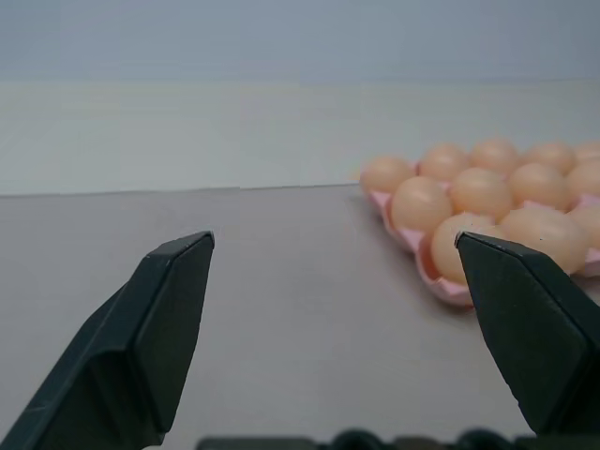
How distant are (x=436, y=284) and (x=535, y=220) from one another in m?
0.064

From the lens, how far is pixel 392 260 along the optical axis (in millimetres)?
243

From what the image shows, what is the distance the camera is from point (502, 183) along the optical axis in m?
0.243

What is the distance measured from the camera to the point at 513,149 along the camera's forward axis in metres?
0.288

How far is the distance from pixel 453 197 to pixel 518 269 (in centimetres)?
17.8

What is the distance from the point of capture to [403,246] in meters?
0.236

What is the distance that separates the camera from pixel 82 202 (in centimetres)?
28.4

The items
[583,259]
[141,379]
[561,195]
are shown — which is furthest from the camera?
[561,195]

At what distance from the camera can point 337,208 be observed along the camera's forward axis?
292mm

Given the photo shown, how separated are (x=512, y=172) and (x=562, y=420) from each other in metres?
0.249

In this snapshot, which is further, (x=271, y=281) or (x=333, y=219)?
(x=333, y=219)

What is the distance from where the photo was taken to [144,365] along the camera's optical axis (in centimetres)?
6.1

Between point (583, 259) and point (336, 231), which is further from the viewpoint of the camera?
point (336, 231)

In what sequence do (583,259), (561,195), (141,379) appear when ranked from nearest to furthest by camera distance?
(141,379) → (583,259) → (561,195)

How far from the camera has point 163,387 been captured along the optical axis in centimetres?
6.8

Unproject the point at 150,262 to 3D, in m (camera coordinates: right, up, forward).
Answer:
(-0.031, -0.007, 0.075)

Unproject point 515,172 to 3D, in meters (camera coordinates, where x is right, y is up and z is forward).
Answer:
(0.153, 0.039, 0.261)

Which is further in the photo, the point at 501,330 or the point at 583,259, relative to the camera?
the point at 583,259

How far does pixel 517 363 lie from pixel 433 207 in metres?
0.163

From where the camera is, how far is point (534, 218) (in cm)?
19.9

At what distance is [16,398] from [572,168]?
370 mm

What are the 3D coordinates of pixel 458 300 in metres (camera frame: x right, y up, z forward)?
(0.085, -0.040, 0.198)
